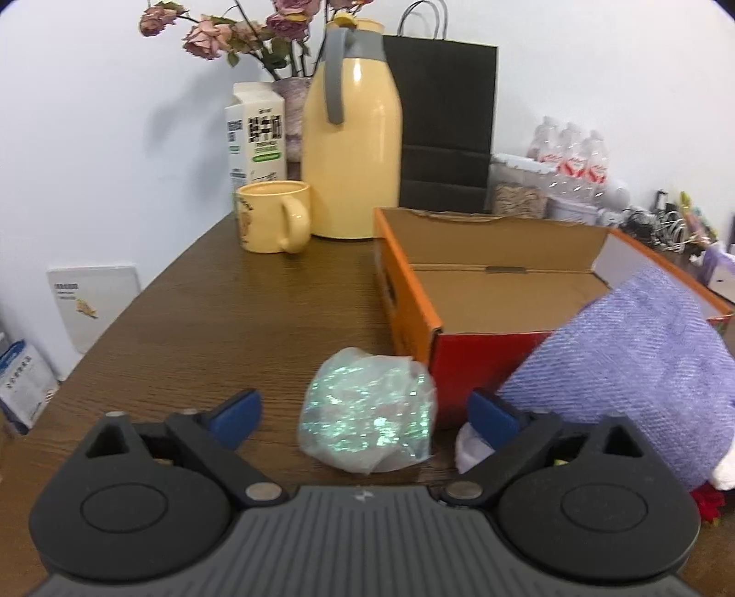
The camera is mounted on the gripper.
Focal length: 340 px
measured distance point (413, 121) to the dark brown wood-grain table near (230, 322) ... 0.433 m
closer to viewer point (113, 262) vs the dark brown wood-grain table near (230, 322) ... the dark brown wood-grain table near (230, 322)
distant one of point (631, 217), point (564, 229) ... point (631, 217)
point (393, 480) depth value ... 0.157 m
